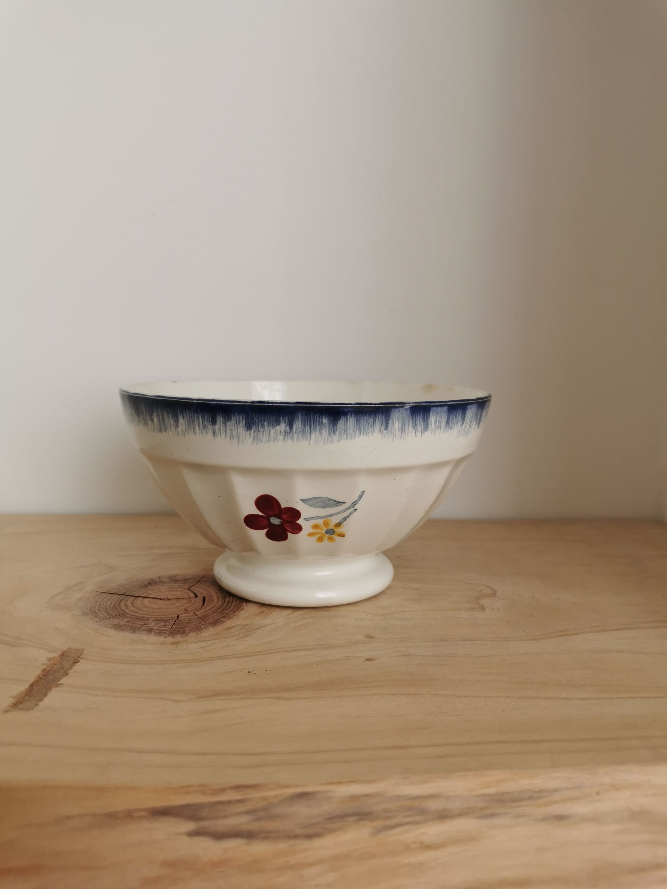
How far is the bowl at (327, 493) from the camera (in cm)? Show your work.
Opposite edges: (121, 402), (490, 402)
Real size ≈ 15.9 cm
Apparent size = 490 − 121 = 369 px
Focal length ≈ 690 px
Distance = focal length × real size / apparent size = 690 × 15.9 / 369 = 29.7 cm
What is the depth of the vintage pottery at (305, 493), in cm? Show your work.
Opposite edges: (122, 405), (490, 405)
Real size ≈ 15.9 cm
Apparent size = 490 − 122 = 368 px
Distance = focal length × real size / apparent size = 690 × 15.9 / 368 = 29.8 cm
